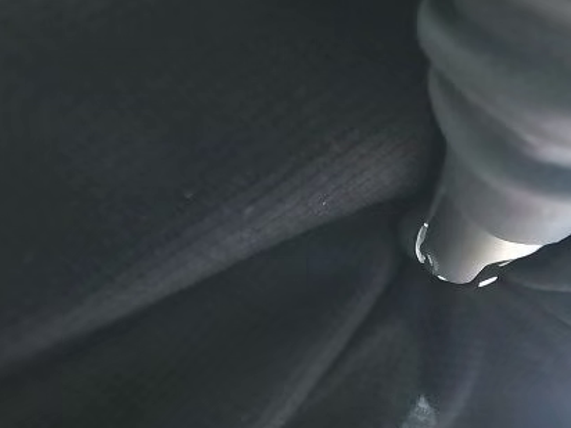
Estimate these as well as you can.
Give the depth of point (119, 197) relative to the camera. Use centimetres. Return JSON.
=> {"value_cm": 7}
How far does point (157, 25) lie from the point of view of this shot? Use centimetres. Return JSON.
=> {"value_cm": 7}
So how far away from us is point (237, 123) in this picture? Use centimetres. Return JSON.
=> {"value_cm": 7}
